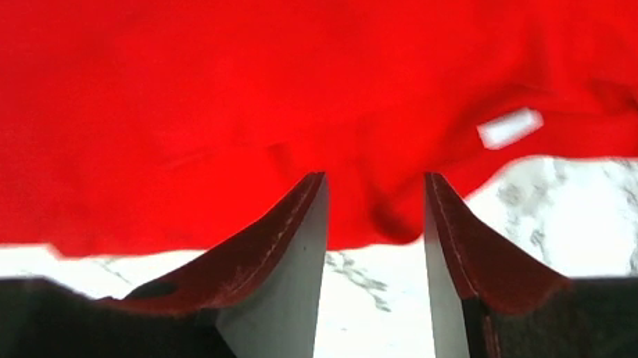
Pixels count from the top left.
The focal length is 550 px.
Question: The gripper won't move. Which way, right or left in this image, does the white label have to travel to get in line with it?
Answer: Left

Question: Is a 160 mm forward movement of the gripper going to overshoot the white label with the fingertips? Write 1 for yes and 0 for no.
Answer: 1

